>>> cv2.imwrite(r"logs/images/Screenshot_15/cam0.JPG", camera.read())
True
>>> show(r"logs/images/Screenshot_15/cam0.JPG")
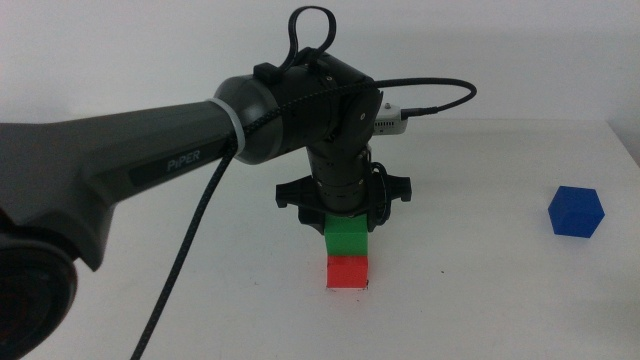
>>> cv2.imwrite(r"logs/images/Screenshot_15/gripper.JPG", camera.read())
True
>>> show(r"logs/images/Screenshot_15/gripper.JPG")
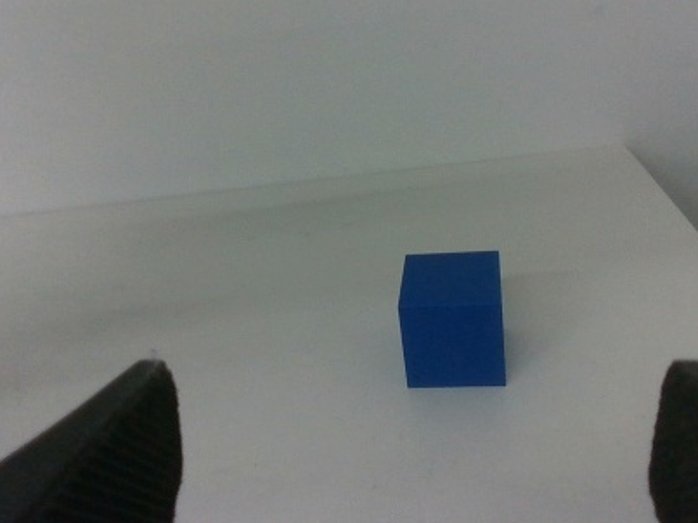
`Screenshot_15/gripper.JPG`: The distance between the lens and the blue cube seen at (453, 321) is 37.0 centimetres.
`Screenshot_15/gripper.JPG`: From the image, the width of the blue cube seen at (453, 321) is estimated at 4.8 centimetres.
